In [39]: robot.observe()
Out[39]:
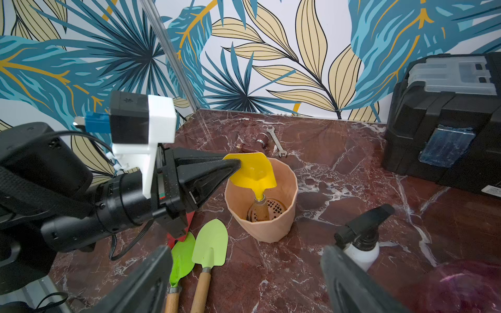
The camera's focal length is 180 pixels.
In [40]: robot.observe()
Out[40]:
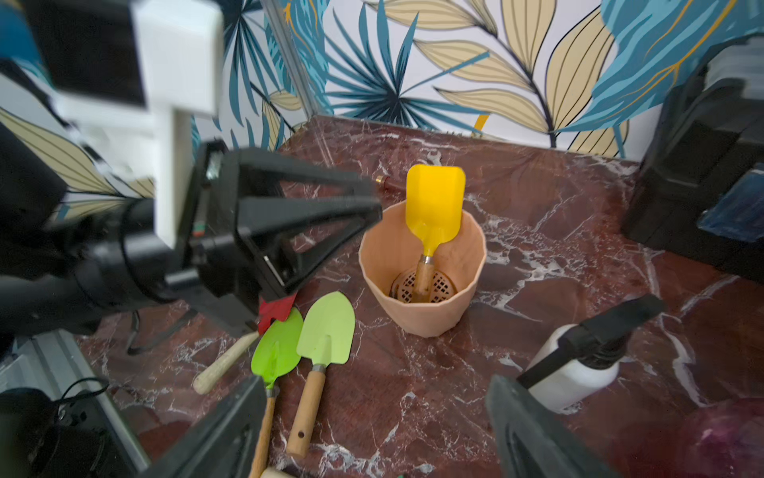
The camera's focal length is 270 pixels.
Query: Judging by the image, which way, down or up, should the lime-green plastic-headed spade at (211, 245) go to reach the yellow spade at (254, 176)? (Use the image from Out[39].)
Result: up
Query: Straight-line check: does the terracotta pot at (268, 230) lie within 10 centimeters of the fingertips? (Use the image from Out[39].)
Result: no
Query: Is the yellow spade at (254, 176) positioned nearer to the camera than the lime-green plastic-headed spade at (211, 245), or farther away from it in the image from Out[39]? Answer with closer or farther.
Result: closer
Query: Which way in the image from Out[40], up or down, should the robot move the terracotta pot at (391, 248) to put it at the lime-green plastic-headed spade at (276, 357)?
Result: down
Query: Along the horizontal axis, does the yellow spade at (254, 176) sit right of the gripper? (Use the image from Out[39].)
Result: yes
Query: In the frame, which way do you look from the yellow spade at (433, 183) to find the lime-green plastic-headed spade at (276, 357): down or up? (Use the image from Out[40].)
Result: down
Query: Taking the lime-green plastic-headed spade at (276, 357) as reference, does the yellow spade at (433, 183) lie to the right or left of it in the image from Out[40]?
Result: right
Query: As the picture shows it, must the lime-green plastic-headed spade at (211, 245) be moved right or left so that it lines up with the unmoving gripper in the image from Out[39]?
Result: right
